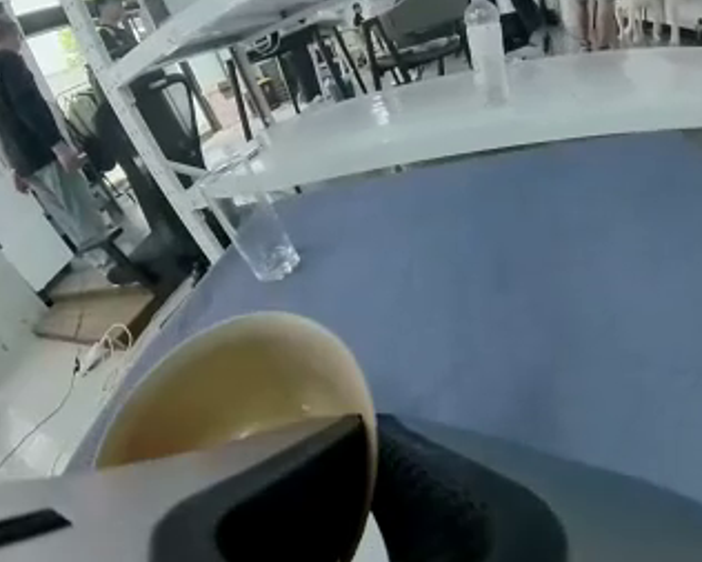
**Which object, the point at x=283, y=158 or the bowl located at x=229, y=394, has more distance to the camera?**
the point at x=283, y=158

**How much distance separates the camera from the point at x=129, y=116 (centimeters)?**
70 centimeters

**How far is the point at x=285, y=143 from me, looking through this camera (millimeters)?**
880 millimeters

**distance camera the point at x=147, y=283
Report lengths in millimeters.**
1251 millimeters

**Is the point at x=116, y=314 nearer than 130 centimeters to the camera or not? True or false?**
false

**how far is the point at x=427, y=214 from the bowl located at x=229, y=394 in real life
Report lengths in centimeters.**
28 centimeters

